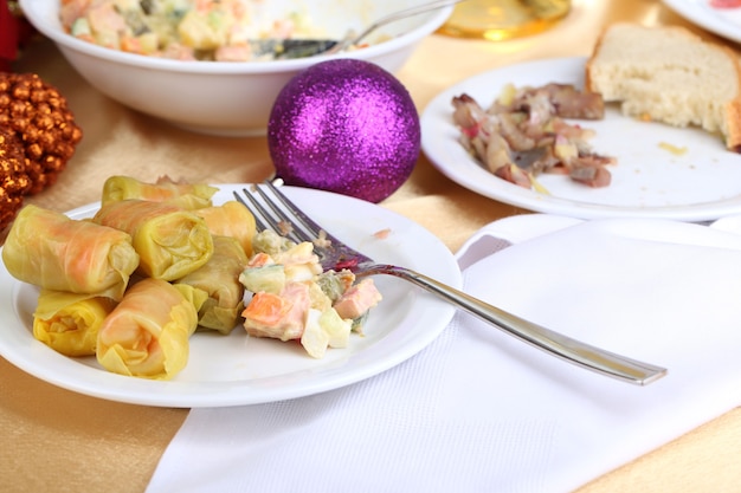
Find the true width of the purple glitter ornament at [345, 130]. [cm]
5.9
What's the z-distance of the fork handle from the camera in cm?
52.2
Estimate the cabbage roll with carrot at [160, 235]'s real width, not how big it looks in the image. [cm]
2.8
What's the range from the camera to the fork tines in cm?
61.1
